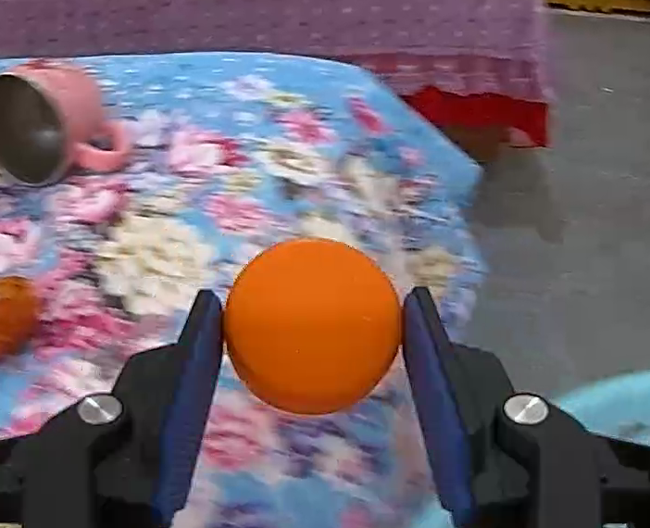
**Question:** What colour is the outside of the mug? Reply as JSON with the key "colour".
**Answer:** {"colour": "pink"}

**Question:** distance camera point (593, 143)
**Answer:** Approximately 131.5 cm

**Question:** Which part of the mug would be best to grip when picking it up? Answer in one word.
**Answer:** Handle

**Question:** Find the distance between point (642, 238) and the camera.
**Answer:** Approximately 104.1 cm

**Question:** What is the depth value of point (561, 468)?
**Answer:** Approximately 7.1 cm

**Question:** Which is nearer in depth, point (626, 414) or the orange ball located at (313, 329)?
**Answer:** The orange ball located at (313, 329)

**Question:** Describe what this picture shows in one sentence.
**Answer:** A gripper with two dark jaws holds a round orange object above a blue floral cloth, with a pink mug lying on its side nearby.

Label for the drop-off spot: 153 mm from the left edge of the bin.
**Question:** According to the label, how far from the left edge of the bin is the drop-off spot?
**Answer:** The drop-off spot is 153 mm from the left edge of the bin.

